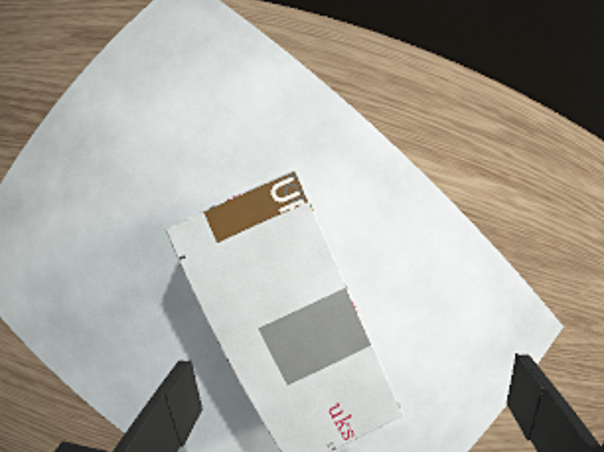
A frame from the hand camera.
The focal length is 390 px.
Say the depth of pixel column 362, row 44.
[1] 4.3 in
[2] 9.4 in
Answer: 2
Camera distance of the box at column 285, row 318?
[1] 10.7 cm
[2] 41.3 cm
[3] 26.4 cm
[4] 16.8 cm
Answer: 4
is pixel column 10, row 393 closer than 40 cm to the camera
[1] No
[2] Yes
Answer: 2
